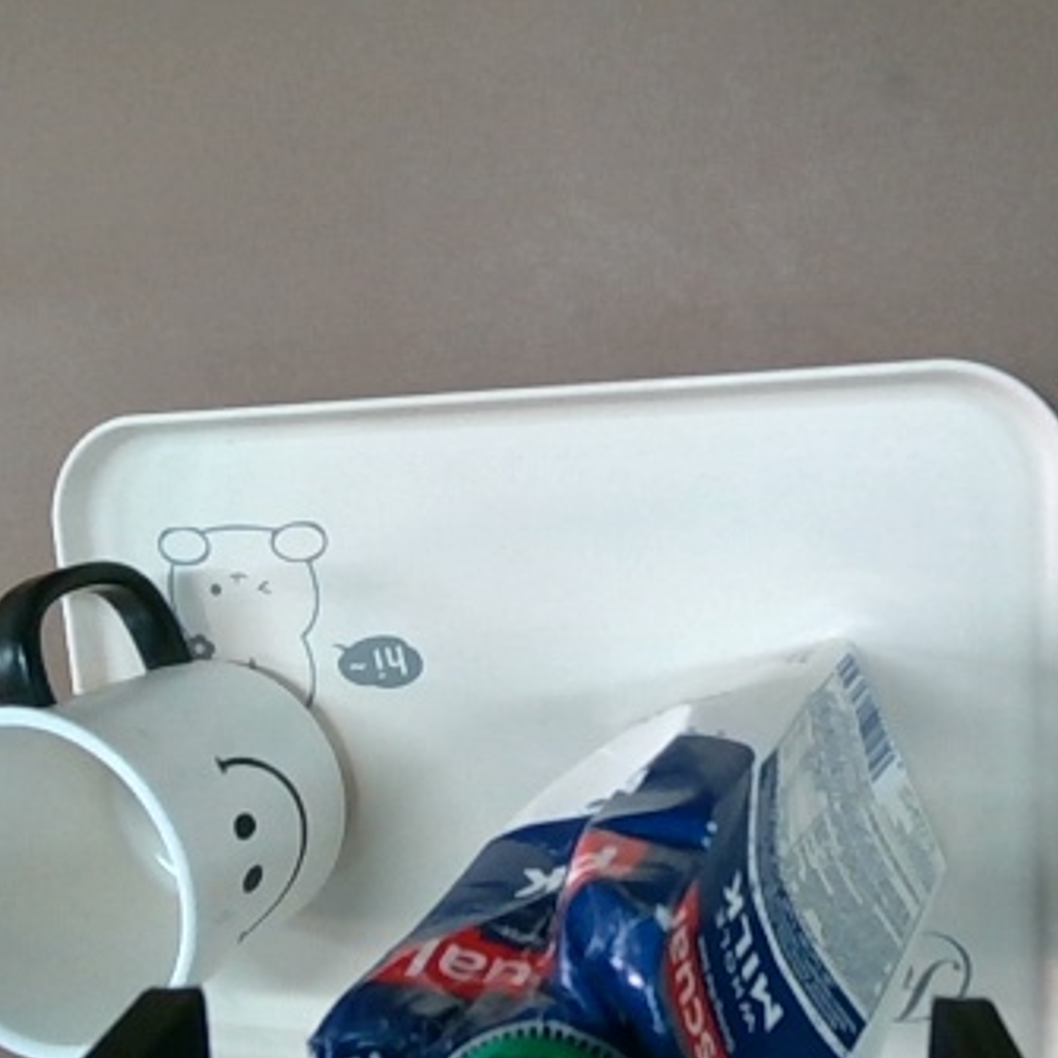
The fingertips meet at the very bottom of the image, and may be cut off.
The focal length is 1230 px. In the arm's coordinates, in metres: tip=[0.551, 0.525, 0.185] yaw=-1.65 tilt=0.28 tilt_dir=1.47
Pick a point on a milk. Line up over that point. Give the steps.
Milk: pixel (671, 1021)
Going straight down, the gripper lands at: (581, 1027)
Error right in the picture ≈ 0.014 m
Error up in the picture ≈ 0.004 m
Picture right, in the arm's axes = (cos(yaw), sin(yaw)) = (cos(-1.65), sin(-1.65)) = (-0.079, -0.997)
Picture up, in the arm's axes = (-sin(yaw), cos(yaw)) = (0.997, -0.079)
Move = error right · picture right + error up · picture up = 0.014 · (-0.079, -0.997) + 0.004 · (0.997, -0.079) = (0.003, -0.014) m
Target = tip + move = (0.551, 0.525) + (0.003, -0.014) = (0.554, 0.511) m
Distance to move = √(0.003² + (-0.014)²) = 0.014 m
Already lined up (within 0.02 m)? 0.014 < 0.02, so yes
